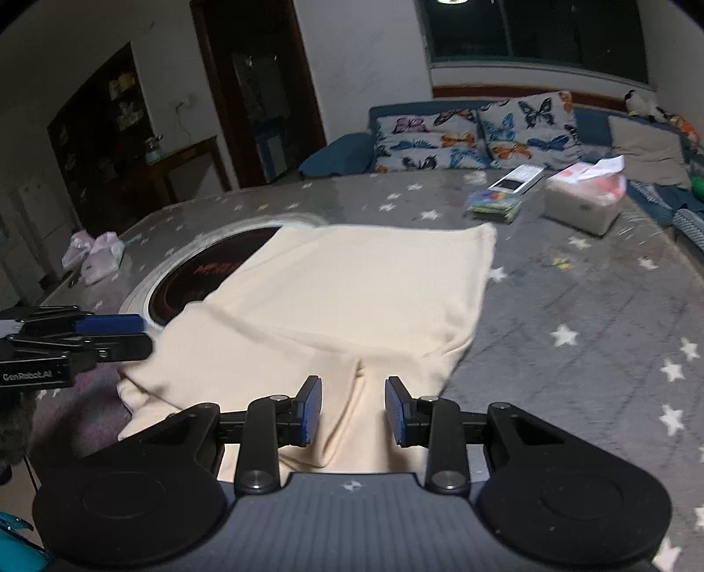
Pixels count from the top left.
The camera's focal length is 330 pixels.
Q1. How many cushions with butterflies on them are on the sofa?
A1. There are two butterfly cushions on the sofa.

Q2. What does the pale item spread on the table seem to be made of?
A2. It seems to be made of soft fabric.

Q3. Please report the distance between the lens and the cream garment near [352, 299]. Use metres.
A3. About 0.29 m.

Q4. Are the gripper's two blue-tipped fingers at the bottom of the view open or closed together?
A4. They are open, with a gap between them.

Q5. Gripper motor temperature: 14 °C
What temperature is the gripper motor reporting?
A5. The gripper motor is reporting 14 °C.

